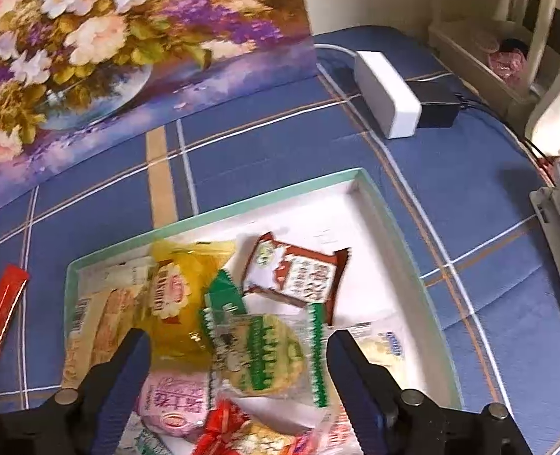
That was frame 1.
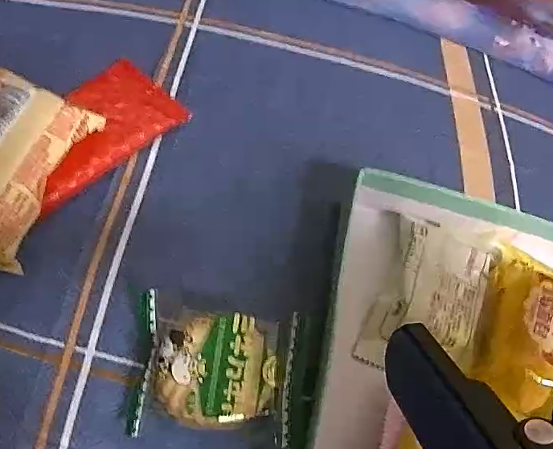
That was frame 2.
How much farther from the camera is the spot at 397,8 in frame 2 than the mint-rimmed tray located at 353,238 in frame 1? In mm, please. 90 mm.
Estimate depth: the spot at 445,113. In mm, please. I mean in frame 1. 308 mm.
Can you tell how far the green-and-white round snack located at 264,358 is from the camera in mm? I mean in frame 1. 172 mm.
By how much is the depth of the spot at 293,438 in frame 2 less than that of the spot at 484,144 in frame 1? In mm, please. 102 mm.
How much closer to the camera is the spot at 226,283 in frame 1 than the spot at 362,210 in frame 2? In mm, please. 54 mm.
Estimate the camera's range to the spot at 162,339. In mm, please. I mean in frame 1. 201 mm.
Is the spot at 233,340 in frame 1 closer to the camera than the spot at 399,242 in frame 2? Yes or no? Yes.
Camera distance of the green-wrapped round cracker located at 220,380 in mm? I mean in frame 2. 195 mm.
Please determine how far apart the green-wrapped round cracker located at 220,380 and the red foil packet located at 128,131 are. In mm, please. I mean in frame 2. 139 mm.
